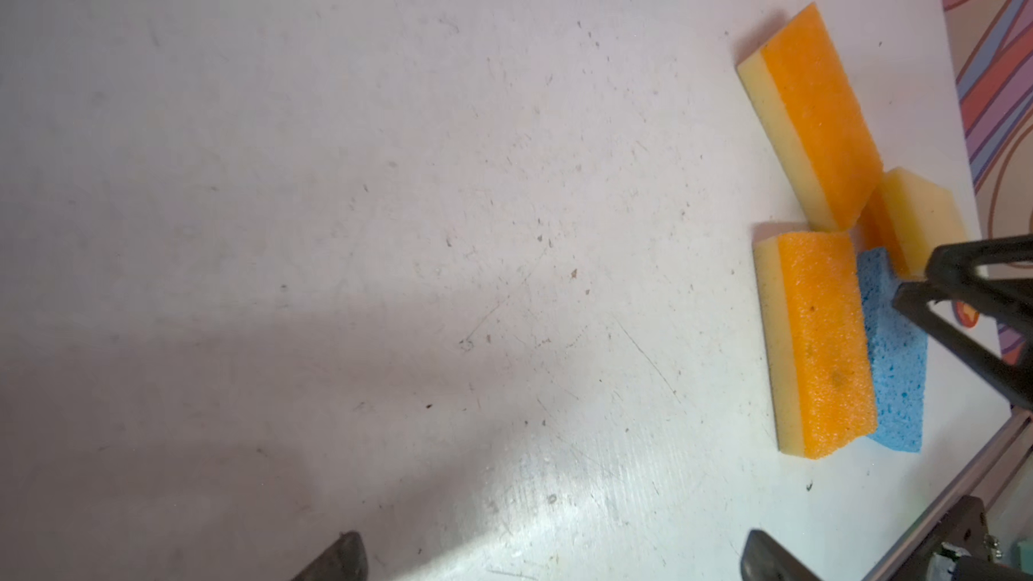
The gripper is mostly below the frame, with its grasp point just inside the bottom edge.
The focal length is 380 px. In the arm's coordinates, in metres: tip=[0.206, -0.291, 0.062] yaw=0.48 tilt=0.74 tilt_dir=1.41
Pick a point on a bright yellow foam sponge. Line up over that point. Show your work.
Bright yellow foam sponge: at (791, 75)
Going straight down, the gripper lands at: (479, 501)
Error right in the image ≈ 0.176 m
Error up in the image ≈ 0.205 m
Image right, in the arm's axes = (cos(yaw), sin(yaw)) = (cos(0.48), sin(0.48)) = (0.887, 0.462)
Image up, in the arm's axes = (-sin(yaw), cos(yaw)) = (-0.462, 0.887)
Move = error right × image right + error up × image up = 0.176 × (0.887, 0.462) + 0.205 × (-0.462, 0.887) = (0.061, 0.263) m
Target = tip + move = (0.206, -0.291) + (0.061, 0.263) = (0.267, -0.028) m
Distance to move = √(0.061² + 0.263²) = 0.270 m
Lined up before moving (within 0.02 m)? 0.270 ≥ 0.02, so no
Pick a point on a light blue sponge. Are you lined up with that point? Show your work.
Light blue sponge: at (894, 337)
Going straight down, the gripper lands at: (479, 501)
Error right in the image ≈ 0.287 m
Error up in the image ≈ 0.067 m
Image right, in the arm's axes = (cos(yaw), sin(yaw)) = (cos(0.48), sin(0.48)) = (0.887, 0.462)
Image up, in the arm's axes = (-sin(yaw), cos(yaw)) = (-0.462, 0.887)
Move = error right × image right + error up × image up = 0.287 × (0.887, 0.462) + 0.067 × (-0.462, 0.887) = (0.224, 0.192) m
Target = tip + move = (0.206, -0.291) + (0.224, 0.192) = (0.430, -0.099) m
Distance to move = √(0.224² + 0.192²) = 0.295 m
Lined up (within 0.02 m)? 0.295 ≥ 0.02, so no
